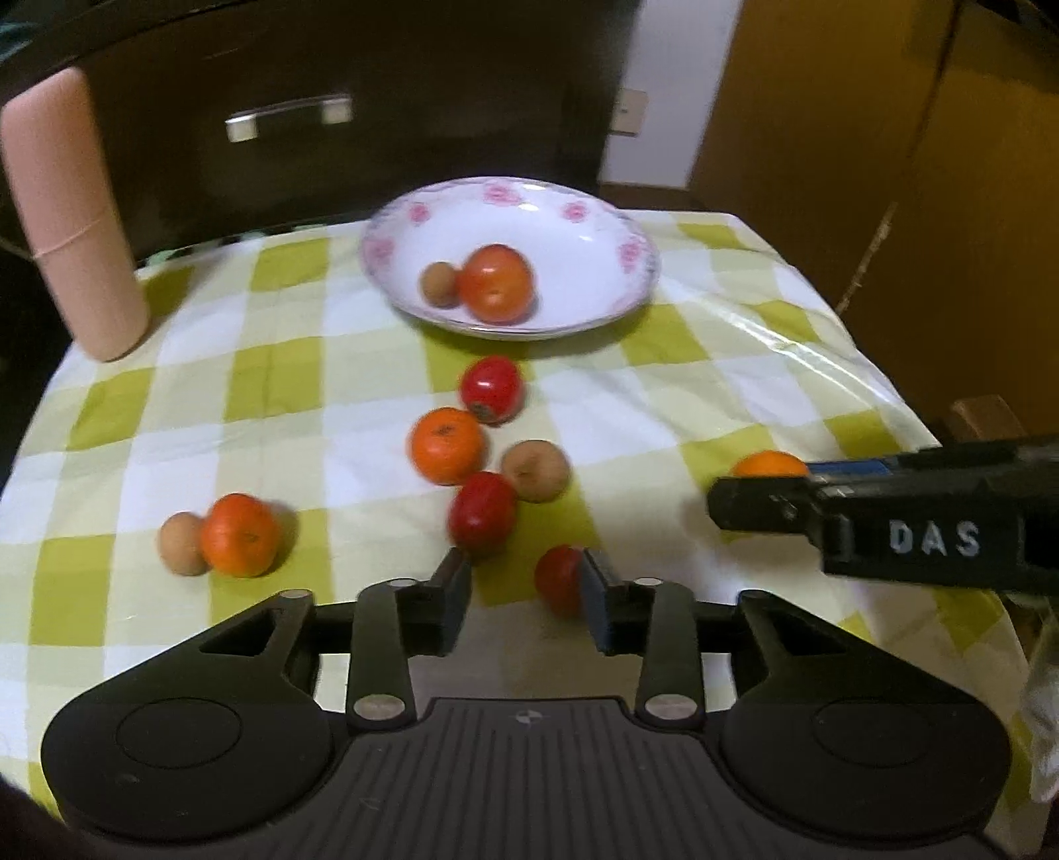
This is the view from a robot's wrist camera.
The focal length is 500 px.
<question>Printing this photo line by line beginning at the top, would the large tomato at column 494, row 282 start printing earlier than the small red fruit at column 556, row 580?</question>
<answer>yes</answer>
<question>If the image is revealed gradually from the bottom up, which of the large tomato at column 494, row 282 or the dark red tomato at column 483, row 509 appears last?</question>
<answer>the large tomato</answer>
